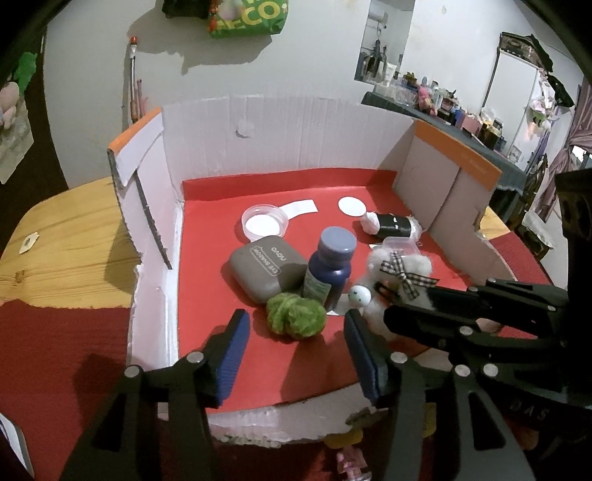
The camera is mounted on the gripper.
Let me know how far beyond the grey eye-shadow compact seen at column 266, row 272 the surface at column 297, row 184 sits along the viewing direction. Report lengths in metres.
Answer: about 0.094 metres
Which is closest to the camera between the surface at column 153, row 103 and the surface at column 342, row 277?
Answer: the surface at column 342, row 277
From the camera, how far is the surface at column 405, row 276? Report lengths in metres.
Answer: about 0.131 metres
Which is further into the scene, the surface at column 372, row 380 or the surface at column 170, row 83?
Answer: the surface at column 170, row 83
